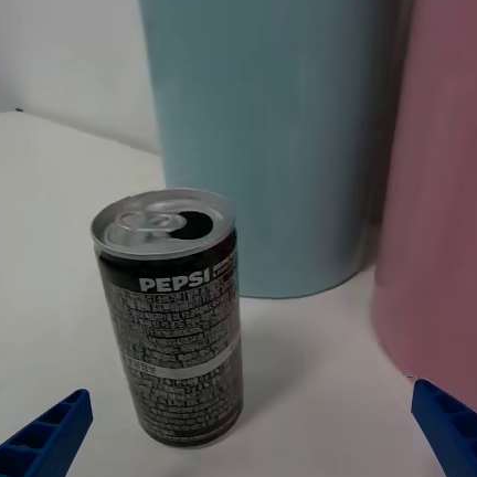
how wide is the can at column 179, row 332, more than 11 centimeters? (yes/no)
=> No
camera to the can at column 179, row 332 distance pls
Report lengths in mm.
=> Depth: 156 millimeters.
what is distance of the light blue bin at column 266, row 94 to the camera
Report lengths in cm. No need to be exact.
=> About 21 centimeters.
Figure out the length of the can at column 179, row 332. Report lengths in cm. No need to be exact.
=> It's 11 centimeters long.
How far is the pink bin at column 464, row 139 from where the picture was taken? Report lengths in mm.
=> Depth: 157 millimeters.
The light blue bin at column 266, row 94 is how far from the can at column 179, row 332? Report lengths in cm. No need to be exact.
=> My estimate is 13 centimeters.
